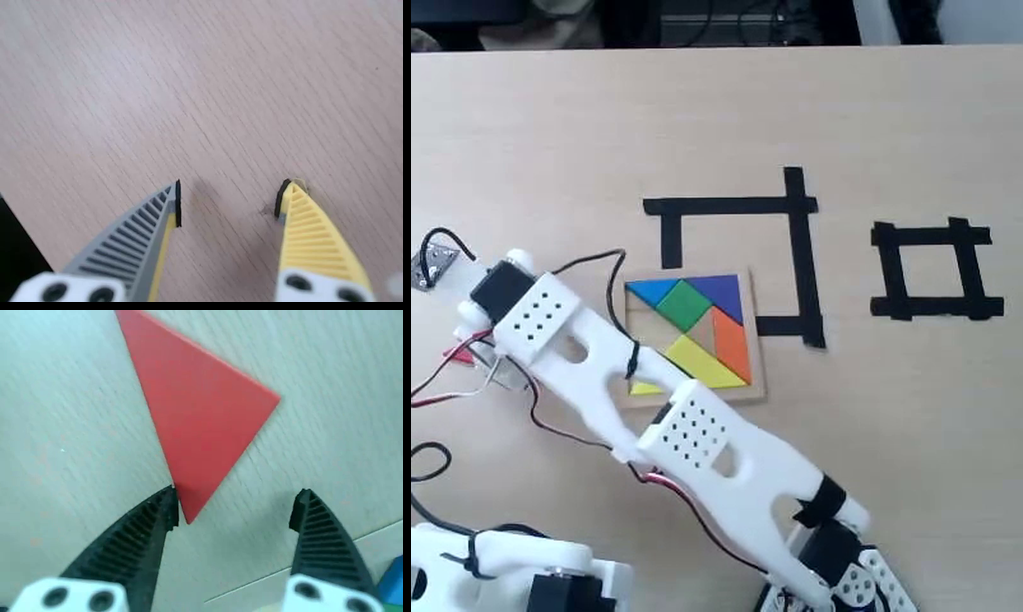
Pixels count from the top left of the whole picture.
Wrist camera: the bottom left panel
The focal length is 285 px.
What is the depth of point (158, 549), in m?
0.103
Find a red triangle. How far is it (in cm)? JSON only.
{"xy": [195, 430], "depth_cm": 11.7}
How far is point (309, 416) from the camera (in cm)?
11.9
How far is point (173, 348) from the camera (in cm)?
10.5
